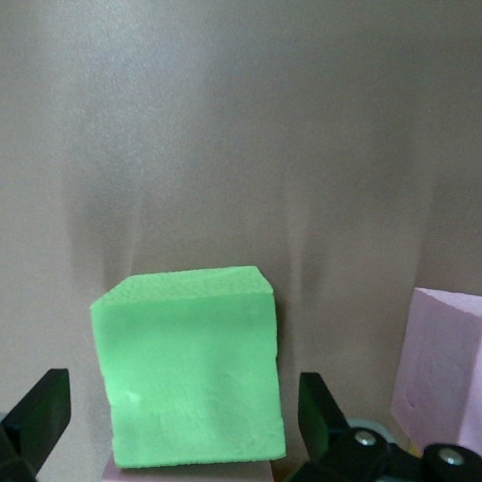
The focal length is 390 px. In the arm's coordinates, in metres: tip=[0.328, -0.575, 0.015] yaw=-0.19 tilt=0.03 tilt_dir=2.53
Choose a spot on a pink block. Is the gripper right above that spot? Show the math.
Pink block: pixel (468, 382)
Spot straight below the gripper: (185, 392)
Gap right in the picture ≈ 0.099 m
Gap up in the picture ≈ 0.017 m
Picture right, in the arm's axes = (cos(yaw), sin(yaw)) = (cos(-0.19), sin(-0.19)) = (0.982, -0.189)
Picture up, in the arm's axes = (-sin(yaw), cos(yaw)) = (0.189, 0.982)
Move = gap right × picture right + gap up × picture up = 0.099 × (0.982, -0.189) + 0.017 × (0.189, 0.982) = (0.100, -0.002) m
New position = tip + move = (0.328, -0.575) + (0.100, -0.002) = (0.428, -0.577) m
Length of the move = √(0.100² + (-0.002)²) = 0.100 m
Lined up (within 0.02 m)? 0.100 ≥ 0.02, so no
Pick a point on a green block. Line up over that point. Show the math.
Green block: pixel (192, 367)
Spot straight below the gripper: (185, 392)
Gap right in the picture ≈ 0.006 m
Gap up in the picture ≈ 0.026 m
Picture right, in the arm's axes = (cos(yaw), sin(yaw)) = (cos(-0.19), sin(-0.19)) = (0.982, -0.189)
Picture up, in the arm's axes = (-sin(yaw), cos(yaw)) = (0.189, 0.982)
Move = gap right × picture right + gap up × picture up = 0.006 × (0.982, -0.189) + 0.026 × (0.189, 0.982) = (0.011, 0.024) m
New position = tip + move = (0.328, -0.575) + (0.011, 0.024) = (0.339, -0.551) m
Length of the move = √(0.011² + 0.024²) = 0.026 m
Lined up before moving (within 0.02 m)? 0.026 ≥ 0.02, so no
